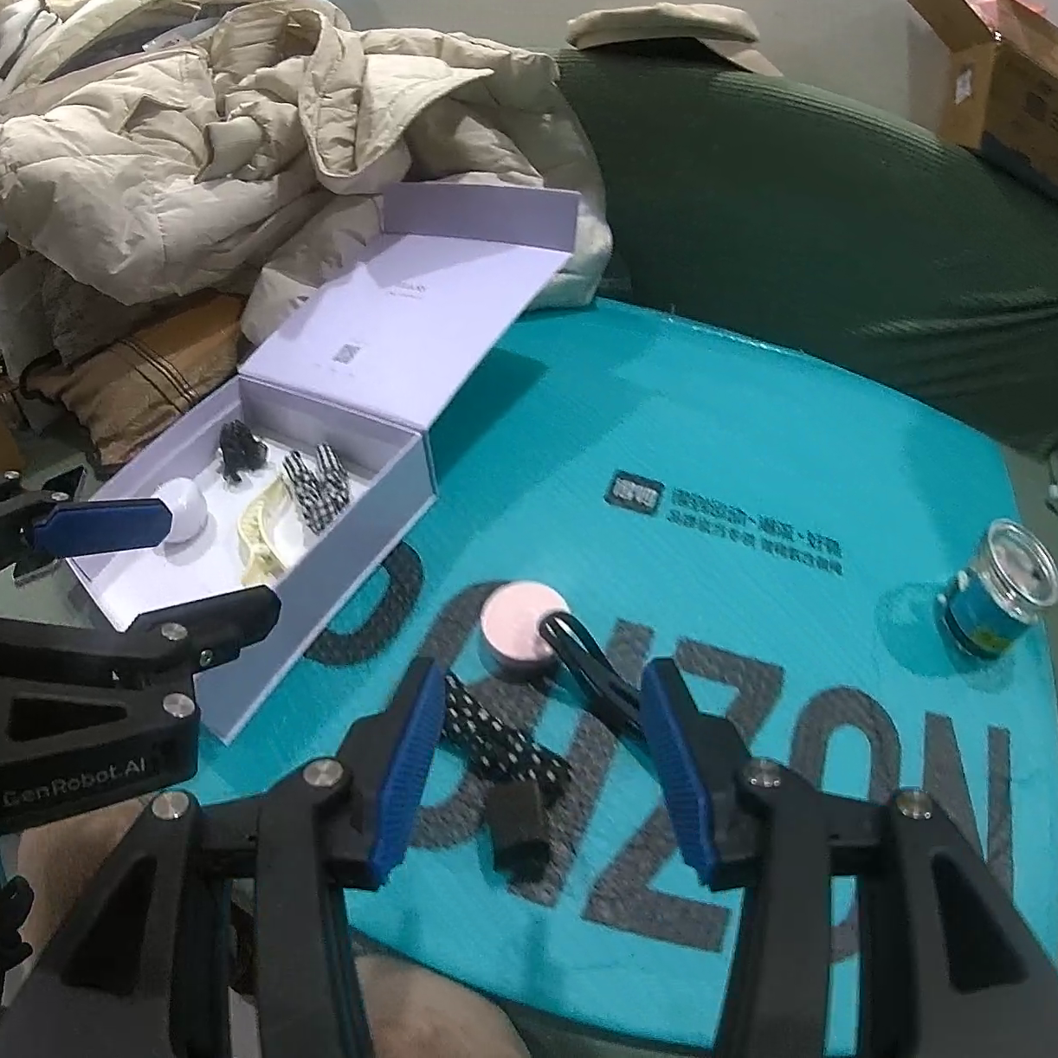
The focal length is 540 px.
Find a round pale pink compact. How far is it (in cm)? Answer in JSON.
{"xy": [513, 614], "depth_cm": 29.9}
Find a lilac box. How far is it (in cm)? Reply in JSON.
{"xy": [374, 352], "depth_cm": 38.3}
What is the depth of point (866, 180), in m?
0.405
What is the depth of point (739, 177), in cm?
46.6
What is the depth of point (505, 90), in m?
0.454
